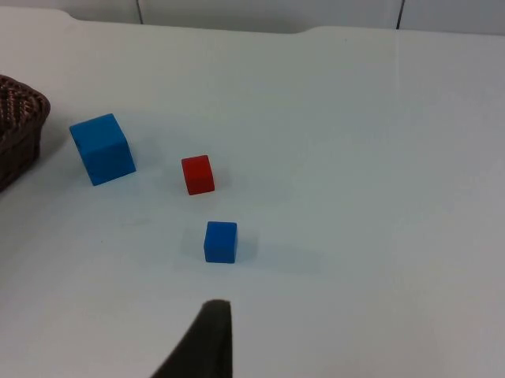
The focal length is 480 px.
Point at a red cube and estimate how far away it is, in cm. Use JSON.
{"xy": [196, 173], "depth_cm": 50.1}
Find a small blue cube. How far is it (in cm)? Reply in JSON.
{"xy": [220, 240], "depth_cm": 44.4}
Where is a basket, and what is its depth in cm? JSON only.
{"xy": [20, 130], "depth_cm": 48.6}
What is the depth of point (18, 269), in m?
0.462
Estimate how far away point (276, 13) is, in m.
0.739
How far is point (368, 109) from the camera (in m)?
0.602
